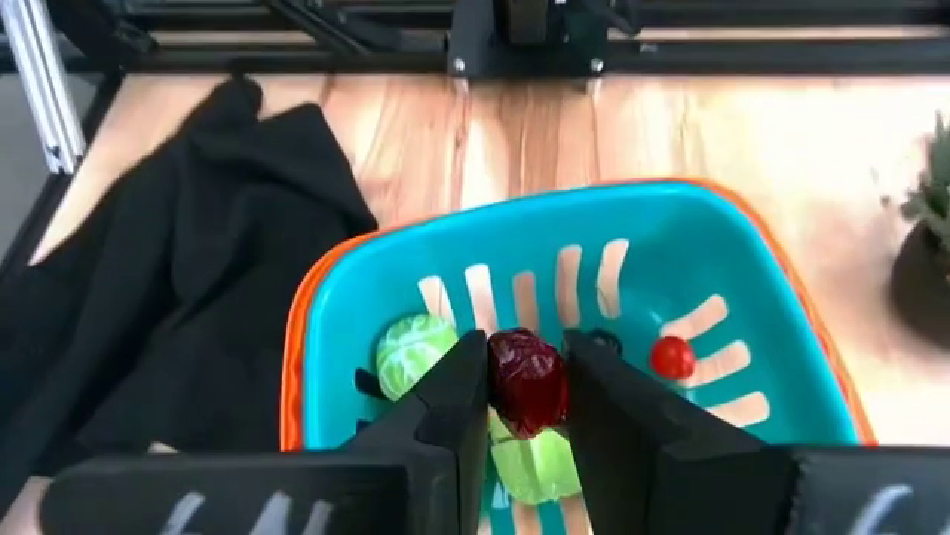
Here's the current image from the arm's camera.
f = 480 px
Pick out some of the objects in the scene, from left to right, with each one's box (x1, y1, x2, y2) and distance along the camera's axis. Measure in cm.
black cloth: [0, 77, 376, 510]; 30.0 cm
teal plastic basket: [282, 180, 871, 449]; 28.0 cm
light green toy: [376, 314, 580, 505]; 23.1 cm
green toy cabbage: [376, 314, 459, 401]; 26.2 cm
red cherry tomato: [650, 336, 696, 380]; 27.3 cm

